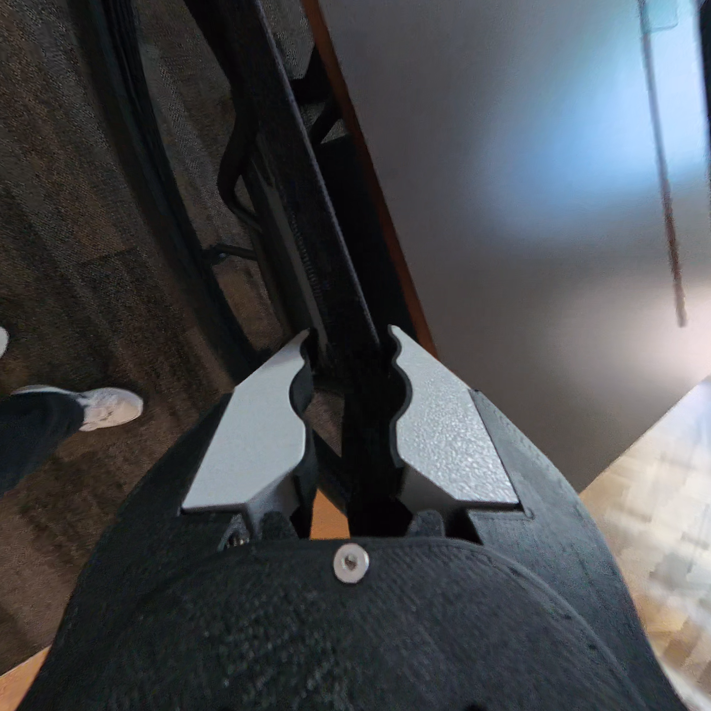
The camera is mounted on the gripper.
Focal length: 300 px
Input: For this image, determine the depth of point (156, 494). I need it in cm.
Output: ~6.5 centimeters.
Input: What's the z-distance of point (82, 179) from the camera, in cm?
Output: ~82.4 centimeters.
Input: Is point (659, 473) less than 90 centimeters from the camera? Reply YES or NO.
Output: NO.
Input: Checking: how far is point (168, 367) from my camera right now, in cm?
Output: ~94.3 centimeters.
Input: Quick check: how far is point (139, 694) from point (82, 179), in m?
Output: ~1.195 meters.
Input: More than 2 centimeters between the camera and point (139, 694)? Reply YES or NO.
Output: YES.
